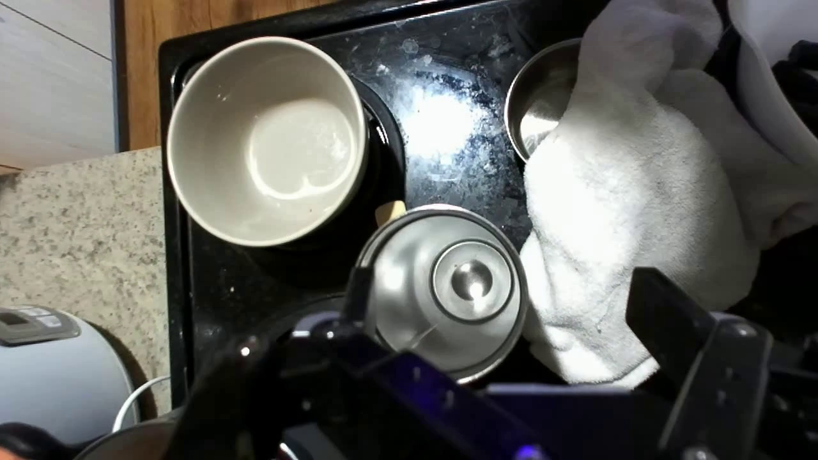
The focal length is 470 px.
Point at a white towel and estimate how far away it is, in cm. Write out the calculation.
Position in the image: (625, 211)
Opposite edges: (566, 110), (729, 306)
Apparent span = √((729 − 566)² + (306 − 110)²) = 255 px
Real span ≈ 17.0 cm
Depth = focal length × real span / apparent span = 470 × 17.0 / 255 = 31.3 cm
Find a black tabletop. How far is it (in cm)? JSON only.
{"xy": [466, 54], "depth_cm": 40.5}
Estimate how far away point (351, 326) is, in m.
0.12
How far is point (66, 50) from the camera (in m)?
1.29
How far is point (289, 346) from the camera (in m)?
0.12
